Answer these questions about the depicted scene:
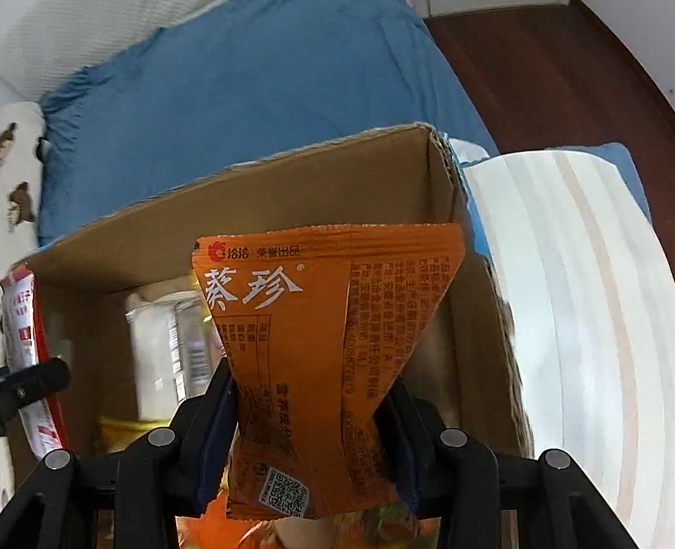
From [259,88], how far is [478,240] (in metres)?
0.81

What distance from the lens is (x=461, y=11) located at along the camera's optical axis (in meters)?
1.27

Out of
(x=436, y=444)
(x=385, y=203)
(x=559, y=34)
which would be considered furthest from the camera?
(x=559, y=34)

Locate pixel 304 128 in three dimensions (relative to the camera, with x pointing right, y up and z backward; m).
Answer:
(-0.063, 0.295, -0.690)

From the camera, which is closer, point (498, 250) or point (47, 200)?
point (498, 250)

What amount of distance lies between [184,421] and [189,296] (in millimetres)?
168

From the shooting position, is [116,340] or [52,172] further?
[52,172]

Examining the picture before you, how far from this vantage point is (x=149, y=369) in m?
0.23

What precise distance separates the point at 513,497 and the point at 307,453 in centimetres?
5.8

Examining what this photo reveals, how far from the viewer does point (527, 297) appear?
8.13 inches

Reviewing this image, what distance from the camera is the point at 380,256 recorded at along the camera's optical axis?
0.08 m

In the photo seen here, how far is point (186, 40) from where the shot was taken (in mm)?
905

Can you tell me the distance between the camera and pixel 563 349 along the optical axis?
0.628 ft

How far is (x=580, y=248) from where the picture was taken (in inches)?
8.10

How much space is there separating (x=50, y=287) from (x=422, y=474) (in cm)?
29.0

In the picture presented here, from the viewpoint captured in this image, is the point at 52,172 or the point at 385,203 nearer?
the point at 385,203

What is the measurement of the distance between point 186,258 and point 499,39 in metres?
1.60

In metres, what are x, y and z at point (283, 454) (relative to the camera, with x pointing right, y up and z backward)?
(-0.015, -0.053, -0.096)

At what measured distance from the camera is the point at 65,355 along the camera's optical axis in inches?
8.87

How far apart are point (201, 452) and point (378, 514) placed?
13.6 cm

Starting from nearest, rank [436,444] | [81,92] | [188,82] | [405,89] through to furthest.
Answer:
1. [436,444]
2. [405,89]
3. [188,82]
4. [81,92]

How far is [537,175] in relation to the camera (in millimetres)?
230

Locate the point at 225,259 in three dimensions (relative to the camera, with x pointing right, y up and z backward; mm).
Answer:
(-26, 4, -80)
